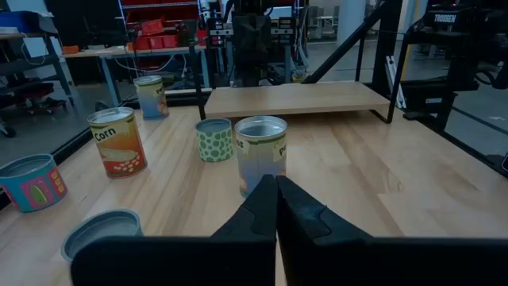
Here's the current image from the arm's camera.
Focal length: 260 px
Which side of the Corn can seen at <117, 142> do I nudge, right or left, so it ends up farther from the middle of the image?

Right

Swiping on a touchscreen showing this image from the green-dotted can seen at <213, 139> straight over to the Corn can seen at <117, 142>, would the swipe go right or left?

Left

